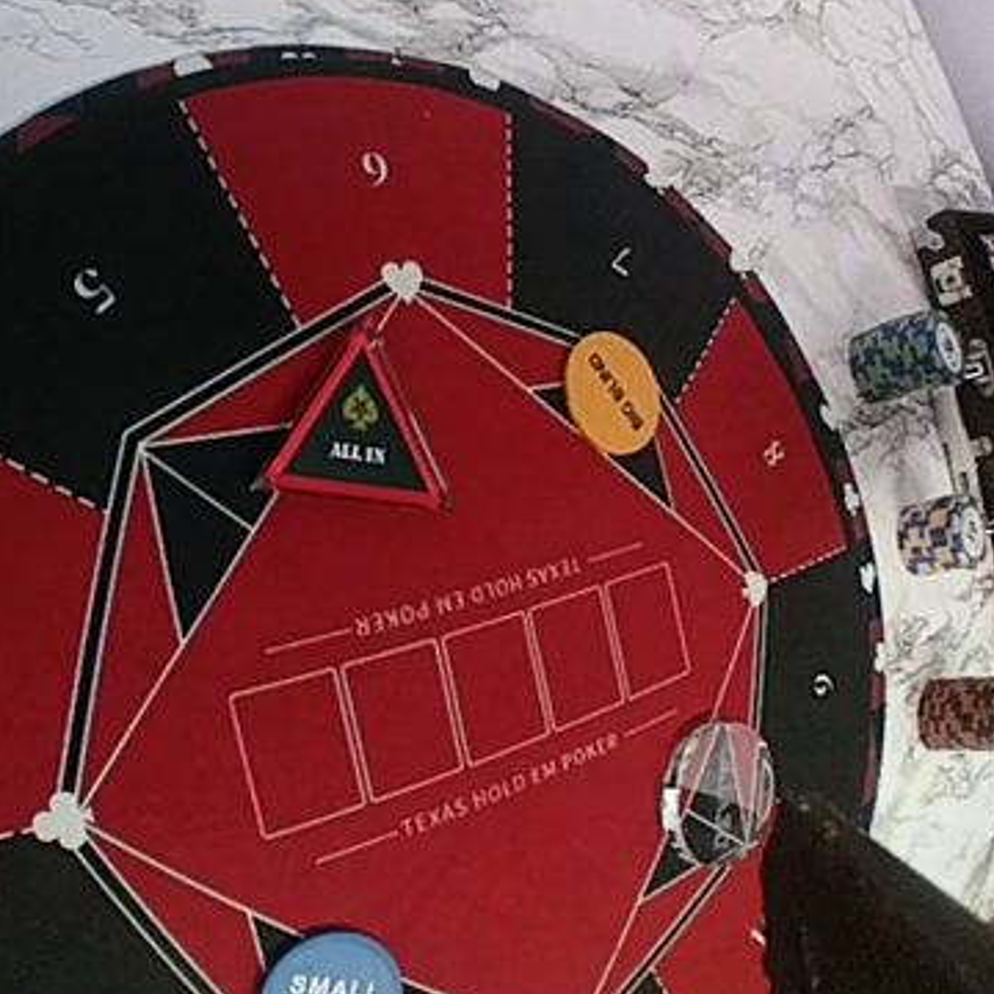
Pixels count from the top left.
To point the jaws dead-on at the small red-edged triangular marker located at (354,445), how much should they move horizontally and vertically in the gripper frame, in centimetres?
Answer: 0.4 to the left, 5.4 down
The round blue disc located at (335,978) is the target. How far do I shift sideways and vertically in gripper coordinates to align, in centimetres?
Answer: 1.0 to the left, 18.3 down
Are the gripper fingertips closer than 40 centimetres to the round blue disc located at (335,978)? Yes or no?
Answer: Yes.
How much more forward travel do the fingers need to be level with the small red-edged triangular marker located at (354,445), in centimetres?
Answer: 19.8
